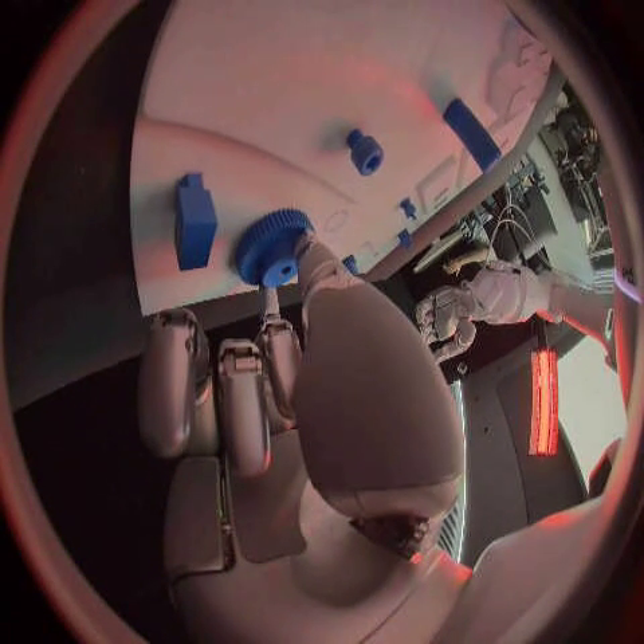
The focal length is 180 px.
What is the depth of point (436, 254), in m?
1.36
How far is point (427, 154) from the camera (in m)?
0.12
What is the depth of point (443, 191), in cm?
18.7
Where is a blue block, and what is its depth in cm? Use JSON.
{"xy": [193, 219], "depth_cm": 4.7}
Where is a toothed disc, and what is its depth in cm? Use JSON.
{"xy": [273, 246], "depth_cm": 10.8}
